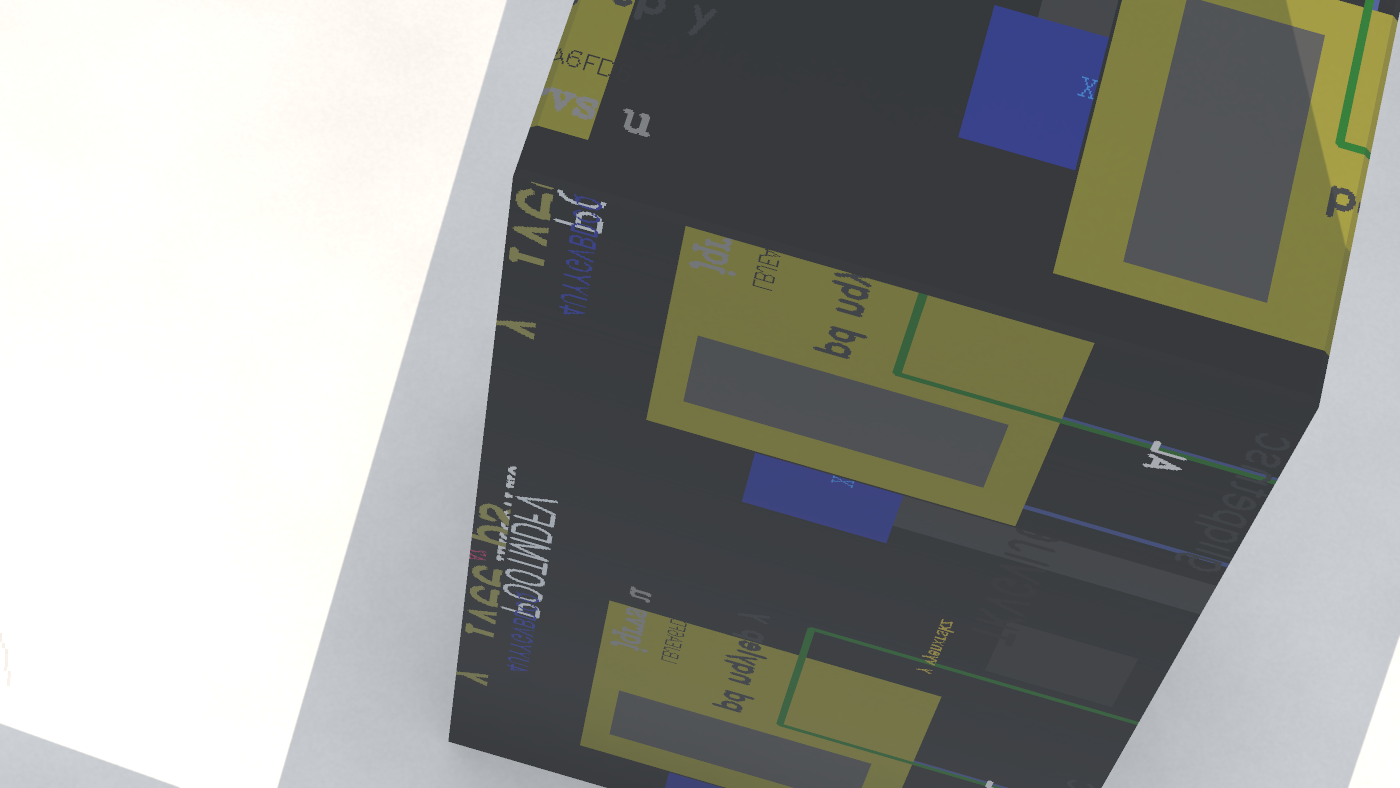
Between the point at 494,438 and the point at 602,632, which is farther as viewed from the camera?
the point at 602,632

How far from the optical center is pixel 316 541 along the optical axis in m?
0.541

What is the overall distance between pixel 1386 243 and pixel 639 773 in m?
0.165

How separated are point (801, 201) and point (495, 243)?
0.191 meters

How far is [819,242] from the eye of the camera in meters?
0.381

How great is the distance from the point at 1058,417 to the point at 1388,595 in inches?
6.99

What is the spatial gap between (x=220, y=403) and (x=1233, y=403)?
21.4 cm

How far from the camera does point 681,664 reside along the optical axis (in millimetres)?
481

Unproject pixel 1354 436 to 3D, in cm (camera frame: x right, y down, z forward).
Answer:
(10.7, 0.7, 56.9)

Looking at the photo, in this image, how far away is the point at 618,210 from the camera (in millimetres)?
382

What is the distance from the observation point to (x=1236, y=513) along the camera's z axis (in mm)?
404

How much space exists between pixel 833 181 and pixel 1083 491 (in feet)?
0.171

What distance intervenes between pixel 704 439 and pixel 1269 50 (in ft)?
0.269

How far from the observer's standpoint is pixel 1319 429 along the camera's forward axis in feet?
1.868

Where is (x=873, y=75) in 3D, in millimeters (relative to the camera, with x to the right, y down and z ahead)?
(20, -36, 392)

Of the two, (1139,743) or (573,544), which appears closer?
(573,544)

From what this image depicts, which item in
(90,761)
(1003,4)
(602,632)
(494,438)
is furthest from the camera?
(90,761)

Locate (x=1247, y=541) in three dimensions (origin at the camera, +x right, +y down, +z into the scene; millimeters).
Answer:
(88, 24, 558)

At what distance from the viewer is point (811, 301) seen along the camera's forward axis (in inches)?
15.28

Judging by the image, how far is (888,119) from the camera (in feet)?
1.278

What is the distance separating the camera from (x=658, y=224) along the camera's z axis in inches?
15.06

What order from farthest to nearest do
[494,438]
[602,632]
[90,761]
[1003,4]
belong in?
1. [90,761]
2. [602,632]
3. [494,438]
4. [1003,4]
